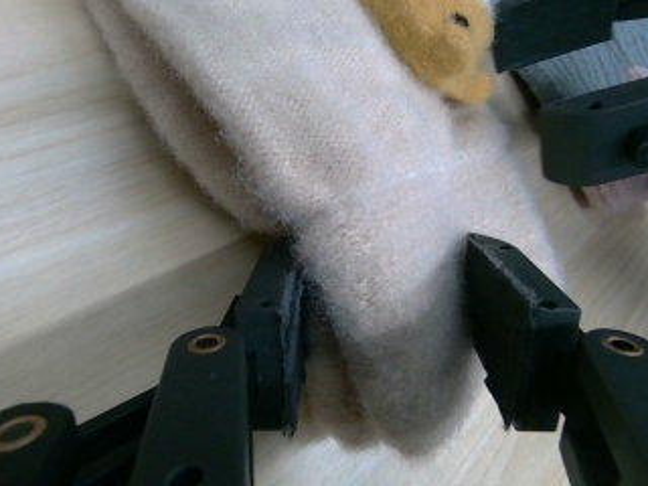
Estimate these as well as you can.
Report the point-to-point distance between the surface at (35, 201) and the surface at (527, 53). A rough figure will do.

153mm.

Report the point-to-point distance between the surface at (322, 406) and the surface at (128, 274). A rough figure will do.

50mm.

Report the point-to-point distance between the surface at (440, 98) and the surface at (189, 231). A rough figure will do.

66mm.

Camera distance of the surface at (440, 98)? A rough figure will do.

97mm.

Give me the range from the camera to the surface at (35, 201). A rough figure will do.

93mm.

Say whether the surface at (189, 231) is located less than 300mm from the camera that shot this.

Yep.

